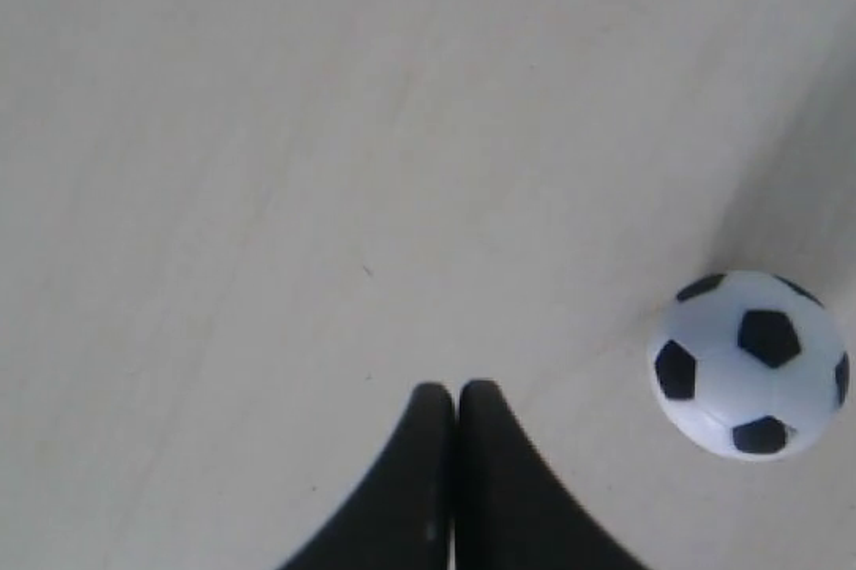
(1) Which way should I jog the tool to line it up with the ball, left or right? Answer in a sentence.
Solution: The lateral correction needed for the ball is to the right.
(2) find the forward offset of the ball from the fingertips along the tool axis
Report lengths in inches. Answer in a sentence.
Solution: For the fingertips to be even with the ball, the arm must advance 0.6 inches.
